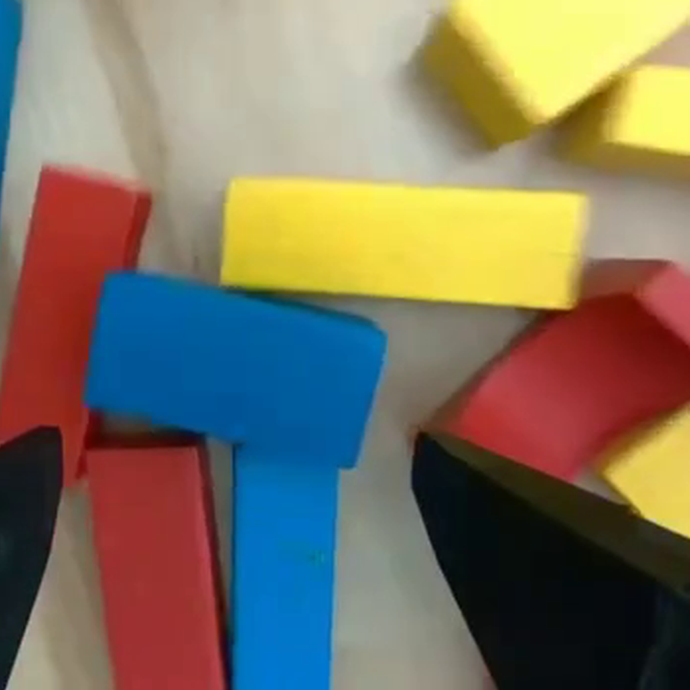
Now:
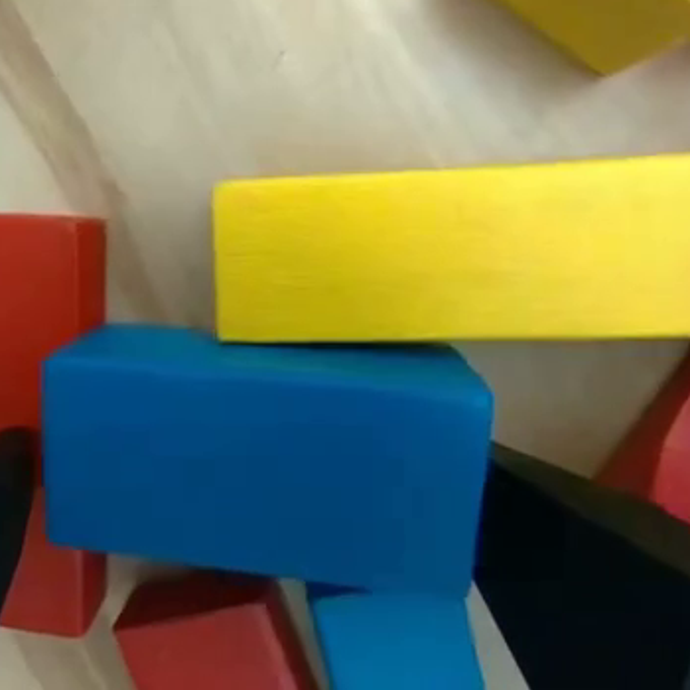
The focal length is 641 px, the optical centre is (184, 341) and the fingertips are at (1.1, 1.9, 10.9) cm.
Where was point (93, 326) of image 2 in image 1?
[132, 261]
